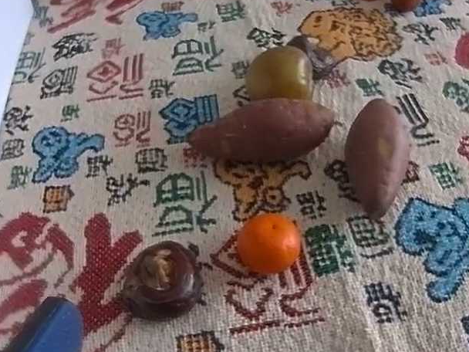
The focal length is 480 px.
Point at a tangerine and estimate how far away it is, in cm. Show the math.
Pixel: (268, 244)
Edge pixels: (236, 244), (301, 244)
Span in the image = 301 − 236 = 65 px
True span ≈ 3.4 cm
Depth = focal length × true span / span in the image = 480 × 3.4 / 65 = 25.1 cm
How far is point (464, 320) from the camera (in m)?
0.23
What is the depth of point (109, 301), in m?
0.24
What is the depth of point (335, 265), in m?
0.26
